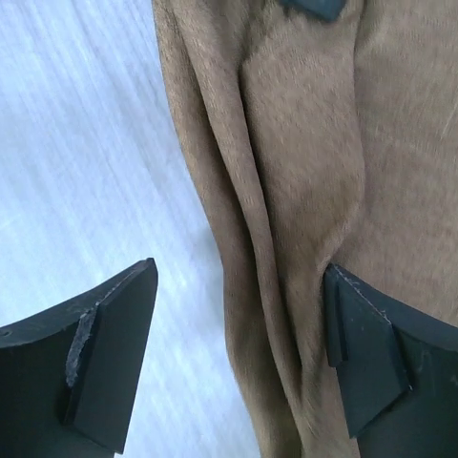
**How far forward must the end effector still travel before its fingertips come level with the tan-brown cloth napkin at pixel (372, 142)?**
2.4 inches

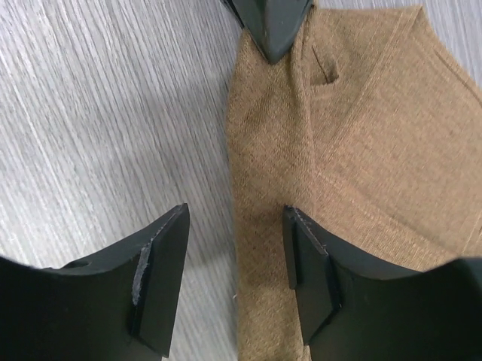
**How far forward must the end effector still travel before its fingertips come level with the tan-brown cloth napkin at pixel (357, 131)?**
3.1 inches

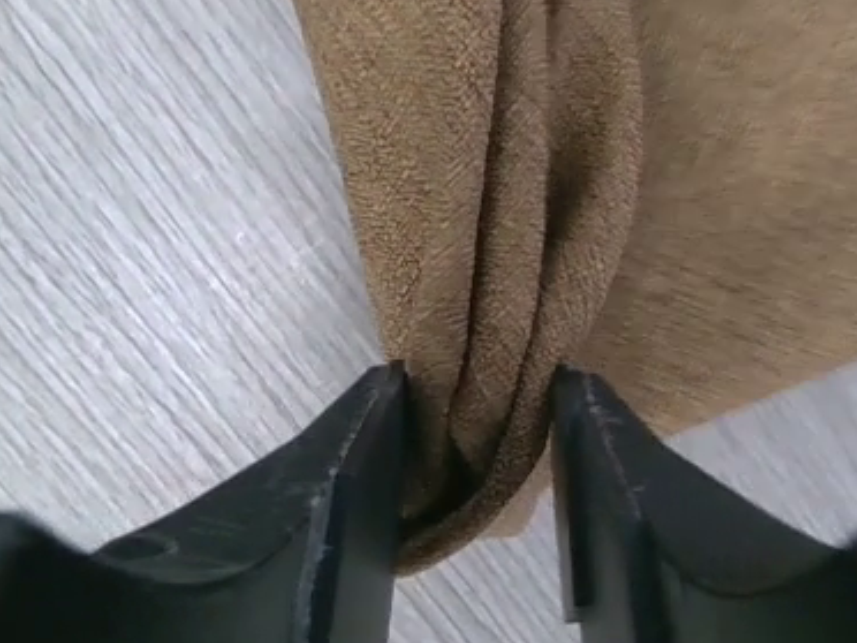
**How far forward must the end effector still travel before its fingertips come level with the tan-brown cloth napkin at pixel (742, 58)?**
2.2 inches

